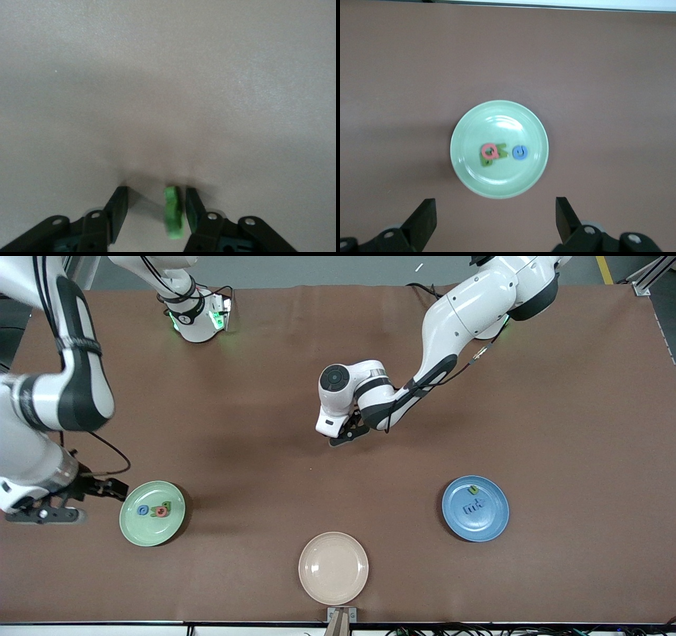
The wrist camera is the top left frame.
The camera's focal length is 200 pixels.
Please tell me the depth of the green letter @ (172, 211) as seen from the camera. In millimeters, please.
Maybe 139 mm.

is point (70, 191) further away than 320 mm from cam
No.

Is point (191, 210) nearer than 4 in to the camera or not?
No.

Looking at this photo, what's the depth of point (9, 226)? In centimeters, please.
Somewhere near 16 cm.

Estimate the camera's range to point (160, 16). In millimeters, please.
About 130 mm.

